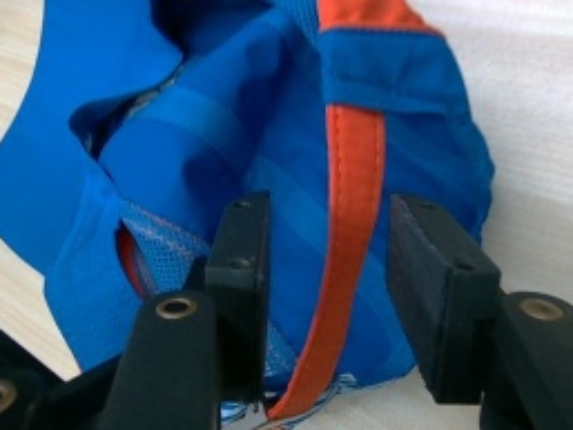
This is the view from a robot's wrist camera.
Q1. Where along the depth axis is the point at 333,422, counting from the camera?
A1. 16.2 cm or so.

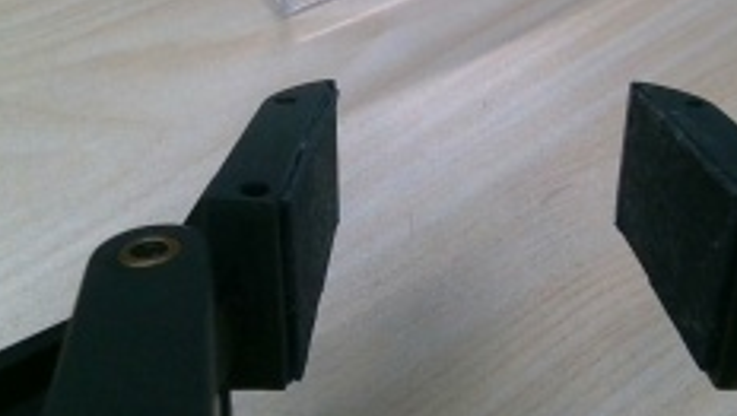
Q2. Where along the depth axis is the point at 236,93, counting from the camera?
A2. 15.8 cm or so.

